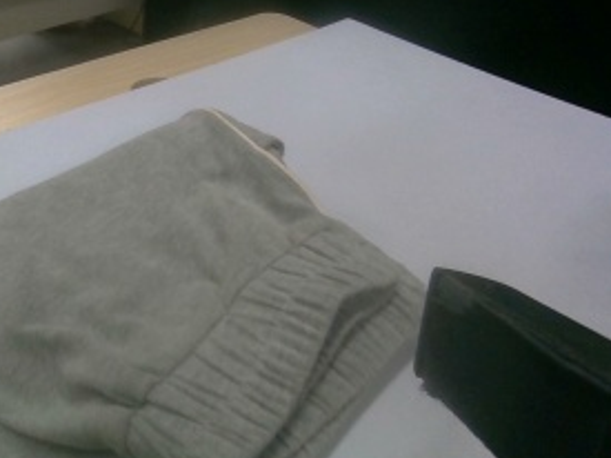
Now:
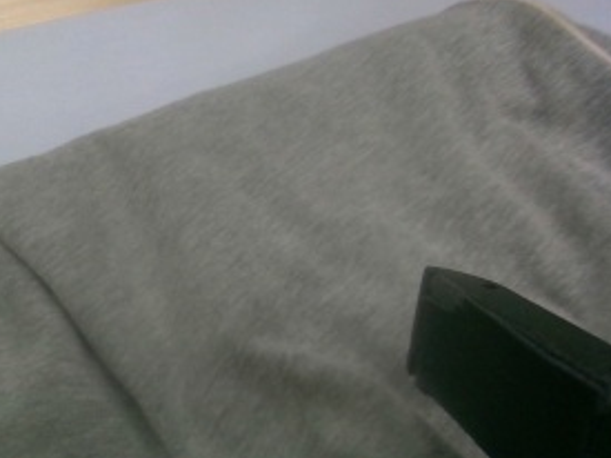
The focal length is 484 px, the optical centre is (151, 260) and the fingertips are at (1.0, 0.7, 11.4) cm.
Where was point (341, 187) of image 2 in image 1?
[97, 236]
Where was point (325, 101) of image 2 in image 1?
[94, 186]
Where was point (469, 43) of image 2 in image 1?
[182, 139]
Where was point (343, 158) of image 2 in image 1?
[101, 219]
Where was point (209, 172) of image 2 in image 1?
[13, 239]
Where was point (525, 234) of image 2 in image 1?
[200, 246]
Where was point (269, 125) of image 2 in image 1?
[57, 206]
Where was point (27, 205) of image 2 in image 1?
out of view
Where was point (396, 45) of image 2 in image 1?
[141, 145]
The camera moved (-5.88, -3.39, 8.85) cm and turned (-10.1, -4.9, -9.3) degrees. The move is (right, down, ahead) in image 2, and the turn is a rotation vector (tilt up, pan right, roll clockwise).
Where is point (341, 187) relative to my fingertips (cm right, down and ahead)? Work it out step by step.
Same point in image 1: (97, 236)
Lens distortion: small
Without the rotation = (97, 236) rotated by (10.1, 4.9, 9.3) degrees = (149, 144)
Shift in x = 149 - 341 = -192 px
Pixels from centre = 149 - 151 = -2 px
Depth = (focal length · move right - pixels from centre · move ahead) / shift = (484 · (-5.88) - (-2) · 8.85) / (-192) = (-2845.92 - (-17.7)) / (-192) = -2828.22 / (-192) = 14.7 cm
Right of the camera = (x - centre x) · depth / focal length = (341 - 151) · 14.7 / 484 = 5.8 cm
Down from the camera = (y - centre y) · depth / focal length = (187 - 260) · 14.7 / 484 = -2.2 cm
From the fingertips = (right, down, depth) - fingertips = (5.8, -2.2, 14.7) - (1.0, 0.7, 11.4) = (4.8, -2.9, 3.3) cm
Is that point where the fingertips would close? no
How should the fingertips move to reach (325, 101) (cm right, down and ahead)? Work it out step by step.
Same point in image 1: (94, 186)
Lens distortion: small
Without the rotation = (94, 186) rotated by (10.1, 4.9, 9.3) degrees = (154, 91)
Shift in x = 154 - 325 = -171 px
Pixels from centre = 154 - 151 = 3 px
Depth = (focal length · move right - pixels from centre · move ahead) / shift = (484 · (-5.88) - 3 · 8.85) / (-171) = (-2845.92 - 26.55) / (-171) = -2872.47 / (-171) = 16.8 cm
Right of the camera = (x - centre x) · depth / focal length = (325 - 151) · 16.8 / 484 = 6.0 cm
Down from the camera = (y - centre y) · depth / focal length = (101 - 260) · 16.8 / 484 = -5.5 cm
From the fingertips = (right, down, depth) - fingertips = (6.0, -5.5, 16.8) - (1.0, 0.7, 11.4) = (5.0, -6.2, 5.4) cm
Is that point where the fingertips would close? no
